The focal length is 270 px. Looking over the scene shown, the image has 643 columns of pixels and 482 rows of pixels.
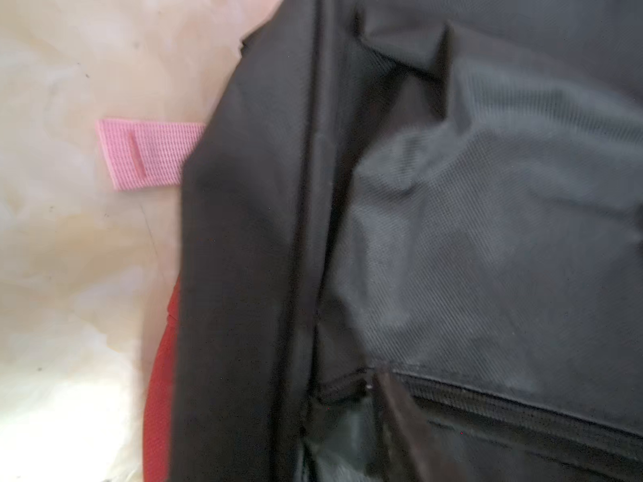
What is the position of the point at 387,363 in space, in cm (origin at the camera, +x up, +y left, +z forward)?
(-5.1, -2.9, 12.2)

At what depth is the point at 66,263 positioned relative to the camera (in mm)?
97

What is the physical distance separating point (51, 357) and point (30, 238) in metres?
0.04

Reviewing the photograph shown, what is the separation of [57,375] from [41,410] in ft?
0.04

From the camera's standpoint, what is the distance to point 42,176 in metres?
0.09

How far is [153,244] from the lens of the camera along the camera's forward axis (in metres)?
0.12

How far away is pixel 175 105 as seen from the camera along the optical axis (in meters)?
0.12

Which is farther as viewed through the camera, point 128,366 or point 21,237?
point 128,366

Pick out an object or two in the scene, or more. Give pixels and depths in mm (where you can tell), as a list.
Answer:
- black cloth backpack (510, 251)
- pink webbing strap (147, 154): 112 mm
- beige marble-look tabletop (31, 272): 91 mm

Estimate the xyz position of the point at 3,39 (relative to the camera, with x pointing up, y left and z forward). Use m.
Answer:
(0.061, 0.103, 0.082)

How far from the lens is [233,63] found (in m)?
0.13

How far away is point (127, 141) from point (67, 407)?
0.10m

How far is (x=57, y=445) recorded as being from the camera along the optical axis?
99 millimetres

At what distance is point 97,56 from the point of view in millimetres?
98

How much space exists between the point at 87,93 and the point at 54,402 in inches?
4.25

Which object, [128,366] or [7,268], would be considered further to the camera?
[128,366]

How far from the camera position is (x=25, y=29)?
0.09 meters
